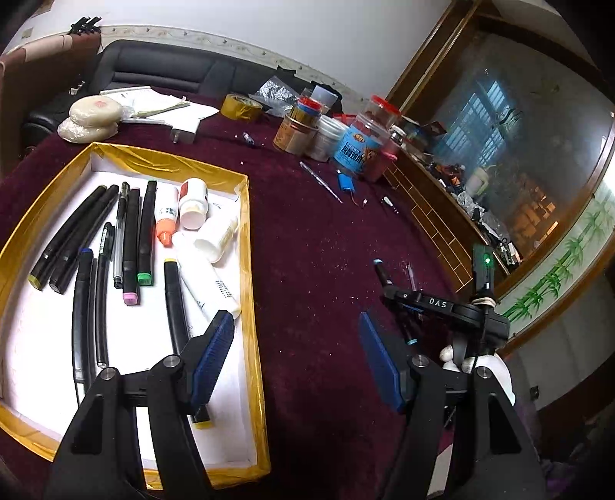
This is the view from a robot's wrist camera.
(1) Estimate how far from the lens the spot at (383, 159) is. In inches, please. Tell me briefly.
Solution: It's 23.2 inches away.
(2) Of the spot at (159, 267) and the spot at (268, 271), which sits deeper in the scene? Tell me briefly.
Solution: That's the spot at (268, 271).
(3) What's the distance from my viewpoint to the spot at (416, 154)? In inches, please. Tell me briefly.
Solution: Approximately 49.4 inches.
(4) Tell me the distance from the camera to the spot at (304, 99). In inches, please. Tell me briefly.
Solution: 17.5 inches or so.
(5) In the actual world, the spot at (185, 172) is how far from the spot at (304, 99)? In inches, please. Tell me briefly.
Solution: Close to 13.3 inches.
